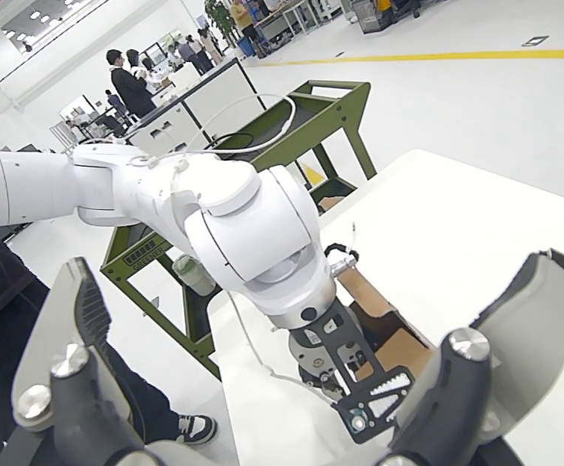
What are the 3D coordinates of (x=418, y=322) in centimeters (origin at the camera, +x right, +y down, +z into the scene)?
(19.0, 12.5, 49.1)

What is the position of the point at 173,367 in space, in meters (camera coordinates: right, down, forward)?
(-0.505, 0.616, 1.643)

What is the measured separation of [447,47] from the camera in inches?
107.47

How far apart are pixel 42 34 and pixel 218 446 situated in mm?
7059

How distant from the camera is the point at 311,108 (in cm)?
98.3

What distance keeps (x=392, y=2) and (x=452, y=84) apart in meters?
2.392

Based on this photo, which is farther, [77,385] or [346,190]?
[346,190]

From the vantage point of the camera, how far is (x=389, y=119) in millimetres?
2373

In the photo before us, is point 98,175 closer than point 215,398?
Yes

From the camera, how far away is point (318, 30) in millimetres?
5936

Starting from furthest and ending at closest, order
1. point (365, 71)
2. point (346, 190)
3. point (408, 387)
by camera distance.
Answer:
point (365, 71) → point (346, 190) → point (408, 387)

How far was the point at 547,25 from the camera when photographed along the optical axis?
2.159m

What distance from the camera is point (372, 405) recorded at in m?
0.275

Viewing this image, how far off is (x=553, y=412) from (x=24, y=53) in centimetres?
763.1

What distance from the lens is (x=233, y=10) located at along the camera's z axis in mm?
5597

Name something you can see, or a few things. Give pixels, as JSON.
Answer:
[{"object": "carton", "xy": [392, 342]}]

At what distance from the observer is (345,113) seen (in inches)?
31.16

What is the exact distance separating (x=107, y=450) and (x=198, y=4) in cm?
717.4
